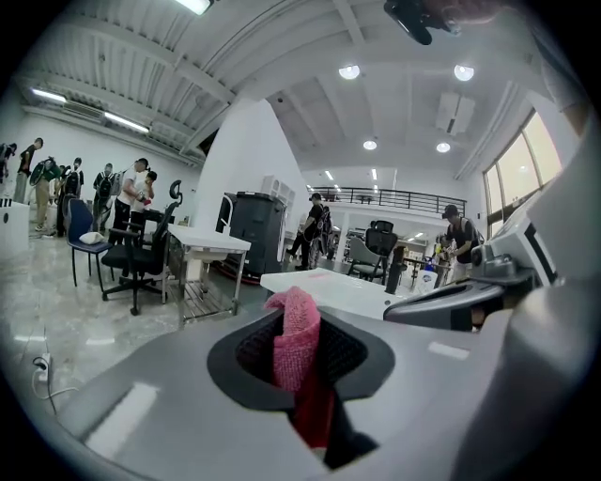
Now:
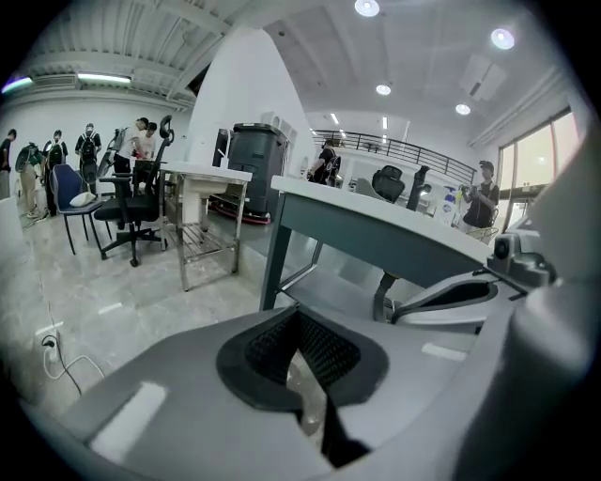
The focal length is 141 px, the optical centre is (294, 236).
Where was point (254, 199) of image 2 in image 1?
[253, 261]
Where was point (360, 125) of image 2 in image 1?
[352, 179]
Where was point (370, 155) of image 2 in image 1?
[363, 206]
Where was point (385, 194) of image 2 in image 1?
[379, 249]
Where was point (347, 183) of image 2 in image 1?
[345, 236]
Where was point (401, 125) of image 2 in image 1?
[390, 174]
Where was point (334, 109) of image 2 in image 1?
[328, 167]
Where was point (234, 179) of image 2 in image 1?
[234, 249]
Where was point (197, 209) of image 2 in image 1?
[199, 269]
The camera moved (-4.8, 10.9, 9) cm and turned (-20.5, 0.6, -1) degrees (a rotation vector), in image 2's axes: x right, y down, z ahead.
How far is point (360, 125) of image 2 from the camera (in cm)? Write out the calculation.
Same point in image 1: (352, 179)
Lens distortion: too large to triangulate
Estimated depth ≈ 543.4 cm
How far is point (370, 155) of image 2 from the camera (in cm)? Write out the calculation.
Same point in image 1: (363, 206)
Lens distortion: too large to triangulate
Estimated depth ≈ 481.5 cm
